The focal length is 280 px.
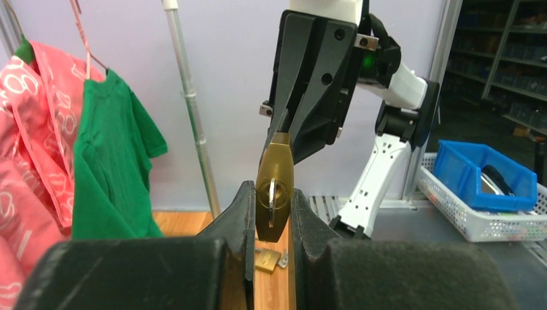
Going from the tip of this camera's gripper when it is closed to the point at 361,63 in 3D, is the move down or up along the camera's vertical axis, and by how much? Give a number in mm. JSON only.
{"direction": "up", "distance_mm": 96}

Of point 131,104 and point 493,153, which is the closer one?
point 131,104

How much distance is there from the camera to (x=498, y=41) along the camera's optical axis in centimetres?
396.1

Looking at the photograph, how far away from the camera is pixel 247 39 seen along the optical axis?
663 mm

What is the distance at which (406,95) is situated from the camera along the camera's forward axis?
1.508ft

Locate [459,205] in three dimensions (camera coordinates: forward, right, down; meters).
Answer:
(0.652, 0.428, 0.111)

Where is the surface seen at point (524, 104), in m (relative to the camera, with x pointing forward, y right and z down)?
(3.644, 3.262, -0.708)

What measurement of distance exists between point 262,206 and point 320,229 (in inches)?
1.23

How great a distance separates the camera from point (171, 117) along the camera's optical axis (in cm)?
74.7

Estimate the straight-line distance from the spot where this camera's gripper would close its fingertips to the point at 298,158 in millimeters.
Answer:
76

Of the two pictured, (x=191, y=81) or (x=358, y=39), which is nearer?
(x=358, y=39)

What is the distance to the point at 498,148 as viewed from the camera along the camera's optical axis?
3.083m

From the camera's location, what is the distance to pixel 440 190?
73.5 cm

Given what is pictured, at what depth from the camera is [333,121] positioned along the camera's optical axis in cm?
23.8

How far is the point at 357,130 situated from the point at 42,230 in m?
0.690

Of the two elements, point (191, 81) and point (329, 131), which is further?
point (191, 81)

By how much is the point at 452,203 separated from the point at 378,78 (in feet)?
1.725

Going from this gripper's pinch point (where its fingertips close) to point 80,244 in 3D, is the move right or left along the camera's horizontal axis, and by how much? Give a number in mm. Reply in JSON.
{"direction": "left", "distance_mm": 24}

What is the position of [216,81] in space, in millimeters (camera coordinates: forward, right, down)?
(705, -157, -194)

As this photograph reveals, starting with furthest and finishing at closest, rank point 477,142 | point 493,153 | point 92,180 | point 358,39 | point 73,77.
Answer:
point 477,142 → point 493,153 → point 73,77 → point 92,180 → point 358,39

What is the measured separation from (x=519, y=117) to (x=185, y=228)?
182.18 inches

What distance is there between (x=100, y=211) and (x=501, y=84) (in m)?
5.106

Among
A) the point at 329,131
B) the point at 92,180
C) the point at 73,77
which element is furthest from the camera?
the point at 73,77

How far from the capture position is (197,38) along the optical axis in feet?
2.163

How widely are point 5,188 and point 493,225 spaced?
85.7 centimetres

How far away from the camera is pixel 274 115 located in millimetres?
201

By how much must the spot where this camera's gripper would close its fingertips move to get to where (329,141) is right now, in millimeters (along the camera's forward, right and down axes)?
(97, 46, -33)
